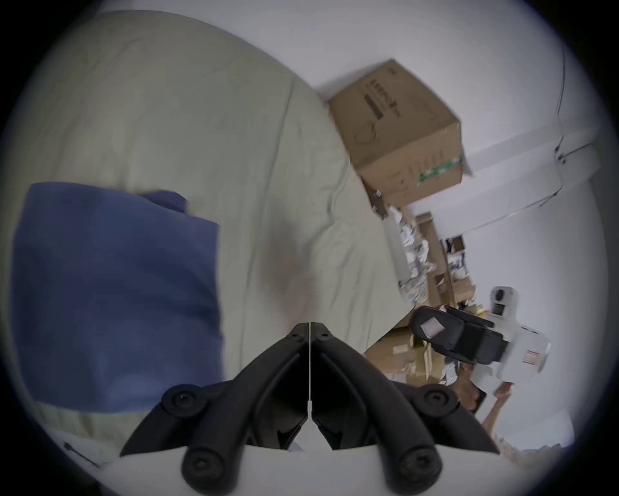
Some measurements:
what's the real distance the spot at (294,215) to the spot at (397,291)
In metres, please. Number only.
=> 0.546
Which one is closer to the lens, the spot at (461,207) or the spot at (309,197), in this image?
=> spot at (309,197)
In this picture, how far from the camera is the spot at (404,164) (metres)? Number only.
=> 0.660
